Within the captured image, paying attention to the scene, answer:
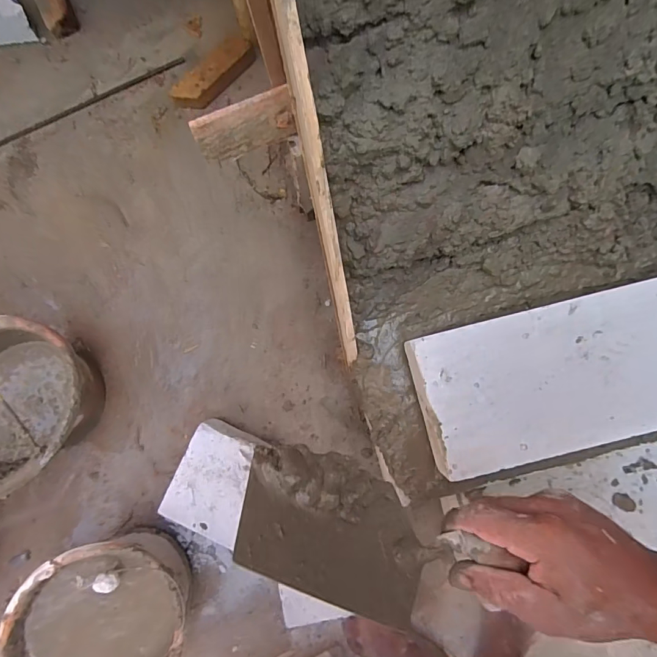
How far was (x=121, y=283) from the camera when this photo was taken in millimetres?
951

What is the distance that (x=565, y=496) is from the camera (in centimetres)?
31.5

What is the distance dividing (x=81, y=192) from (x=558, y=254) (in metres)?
0.988

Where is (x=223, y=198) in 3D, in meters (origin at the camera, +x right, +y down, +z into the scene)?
(-0.236, -0.292, 0.962)

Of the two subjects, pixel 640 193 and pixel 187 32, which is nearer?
pixel 640 193

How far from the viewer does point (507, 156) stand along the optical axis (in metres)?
0.554

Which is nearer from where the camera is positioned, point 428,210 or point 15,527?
point 428,210

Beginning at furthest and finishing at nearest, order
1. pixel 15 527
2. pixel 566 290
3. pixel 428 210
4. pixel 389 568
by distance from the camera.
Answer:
pixel 15 527 → pixel 566 290 → pixel 428 210 → pixel 389 568

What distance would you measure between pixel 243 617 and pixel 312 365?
53.4cm

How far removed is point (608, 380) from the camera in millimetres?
600

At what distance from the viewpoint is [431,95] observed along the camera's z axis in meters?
0.493

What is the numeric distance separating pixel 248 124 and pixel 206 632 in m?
0.960

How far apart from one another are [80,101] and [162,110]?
0.201m

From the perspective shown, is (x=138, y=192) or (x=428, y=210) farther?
(x=138, y=192)

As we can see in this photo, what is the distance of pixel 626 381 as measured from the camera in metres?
0.598

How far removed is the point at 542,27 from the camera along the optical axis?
1.545ft

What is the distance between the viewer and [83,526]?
0.897 metres

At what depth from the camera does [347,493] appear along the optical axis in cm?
33.5

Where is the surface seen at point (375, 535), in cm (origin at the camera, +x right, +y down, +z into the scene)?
(3.7, 16.2, 33.5)

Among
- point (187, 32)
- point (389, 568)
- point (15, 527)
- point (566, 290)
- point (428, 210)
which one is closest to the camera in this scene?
point (389, 568)

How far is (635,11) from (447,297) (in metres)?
0.392

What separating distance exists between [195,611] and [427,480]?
580mm

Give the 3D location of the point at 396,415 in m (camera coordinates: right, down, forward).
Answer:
(0.107, 0.137, 0.678)
